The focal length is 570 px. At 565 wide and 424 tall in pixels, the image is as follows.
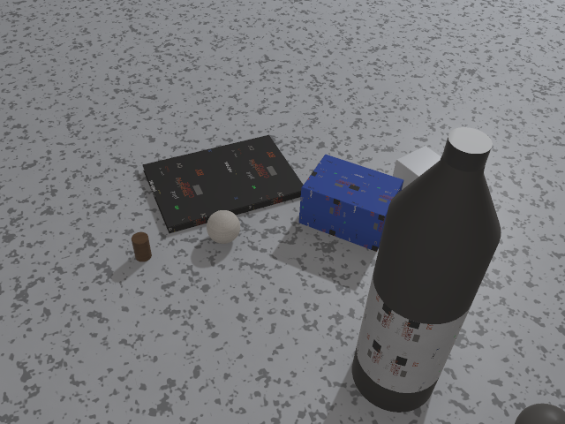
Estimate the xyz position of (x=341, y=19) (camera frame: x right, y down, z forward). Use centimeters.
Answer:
(12.3, -40.2, 119.7)

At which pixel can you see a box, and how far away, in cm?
(348, 200), 70.6 cm

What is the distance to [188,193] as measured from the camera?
30.91 inches

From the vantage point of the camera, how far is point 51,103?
37.15 inches

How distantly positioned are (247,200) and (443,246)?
402mm

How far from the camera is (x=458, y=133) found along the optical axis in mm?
399

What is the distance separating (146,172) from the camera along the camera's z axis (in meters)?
0.812

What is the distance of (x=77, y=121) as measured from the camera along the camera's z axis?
911mm

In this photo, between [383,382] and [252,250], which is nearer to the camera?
[383,382]

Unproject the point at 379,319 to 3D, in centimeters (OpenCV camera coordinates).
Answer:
(8.5, 9.4, 50.3)

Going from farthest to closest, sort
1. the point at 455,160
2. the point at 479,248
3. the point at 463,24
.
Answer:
the point at 463,24 > the point at 479,248 > the point at 455,160

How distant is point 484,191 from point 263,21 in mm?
876

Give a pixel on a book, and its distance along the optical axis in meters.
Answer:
[221, 182], 0.803 meters

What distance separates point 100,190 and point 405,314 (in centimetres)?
49.7

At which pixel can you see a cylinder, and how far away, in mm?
[141,246], 690 mm

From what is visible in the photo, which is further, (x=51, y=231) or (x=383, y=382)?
(x=51, y=231)

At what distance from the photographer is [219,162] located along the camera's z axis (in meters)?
0.833

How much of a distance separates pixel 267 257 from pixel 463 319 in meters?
0.293

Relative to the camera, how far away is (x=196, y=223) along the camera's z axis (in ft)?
2.472

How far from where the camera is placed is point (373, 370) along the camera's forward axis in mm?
550

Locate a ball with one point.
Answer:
[223, 226]
